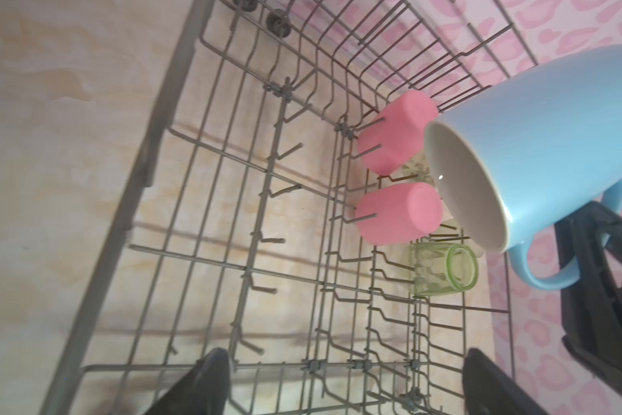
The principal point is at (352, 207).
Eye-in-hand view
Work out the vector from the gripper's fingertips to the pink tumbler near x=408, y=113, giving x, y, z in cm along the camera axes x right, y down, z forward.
(8.0, -16.0, 23.1)
